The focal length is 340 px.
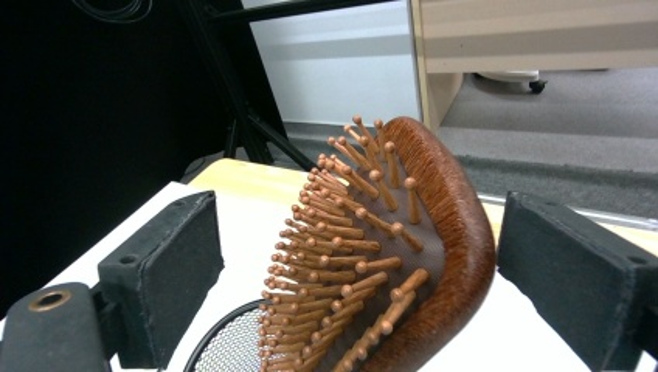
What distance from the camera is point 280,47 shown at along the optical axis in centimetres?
153.5

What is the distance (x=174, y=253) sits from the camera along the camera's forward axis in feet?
0.248

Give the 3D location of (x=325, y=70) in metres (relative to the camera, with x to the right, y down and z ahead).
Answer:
(-0.012, -0.510, 1.492)

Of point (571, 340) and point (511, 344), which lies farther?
point (511, 344)

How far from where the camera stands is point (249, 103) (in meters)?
1.492

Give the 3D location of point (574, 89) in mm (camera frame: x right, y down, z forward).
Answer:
(1140, -445, 1543)

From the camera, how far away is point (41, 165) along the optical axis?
1075 mm

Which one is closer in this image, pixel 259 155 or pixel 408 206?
pixel 408 206

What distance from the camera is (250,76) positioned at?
55.68 inches

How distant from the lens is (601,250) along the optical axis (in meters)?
0.066

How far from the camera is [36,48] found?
1.017 metres

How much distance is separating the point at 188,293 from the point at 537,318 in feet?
0.881

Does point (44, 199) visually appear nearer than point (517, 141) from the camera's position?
Yes

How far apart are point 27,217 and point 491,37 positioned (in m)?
1.624

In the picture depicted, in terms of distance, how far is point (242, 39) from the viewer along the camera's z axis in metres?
1.316

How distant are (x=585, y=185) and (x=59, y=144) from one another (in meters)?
1.766

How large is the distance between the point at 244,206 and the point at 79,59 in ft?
3.511

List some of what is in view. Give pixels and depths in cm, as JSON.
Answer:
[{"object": "brush", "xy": [433, 233], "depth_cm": 9.2}]
